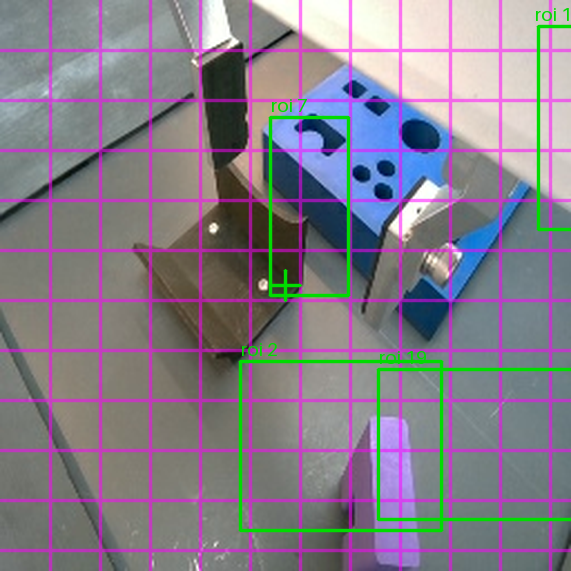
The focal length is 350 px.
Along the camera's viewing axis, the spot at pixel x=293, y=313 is 333 mm out.
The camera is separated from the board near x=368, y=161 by 351 mm.
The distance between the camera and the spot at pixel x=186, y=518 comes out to 256 mm.
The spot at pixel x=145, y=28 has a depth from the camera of 443 mm.
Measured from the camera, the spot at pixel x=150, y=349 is 315 mm away.
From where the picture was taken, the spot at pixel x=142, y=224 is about 380 mm away.
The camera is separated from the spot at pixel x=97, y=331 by 323 mm.
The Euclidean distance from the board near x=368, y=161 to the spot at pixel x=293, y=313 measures 139 mm.
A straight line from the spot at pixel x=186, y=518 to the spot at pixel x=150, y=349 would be 115 mm long.
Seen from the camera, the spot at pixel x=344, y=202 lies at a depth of 327 mm.
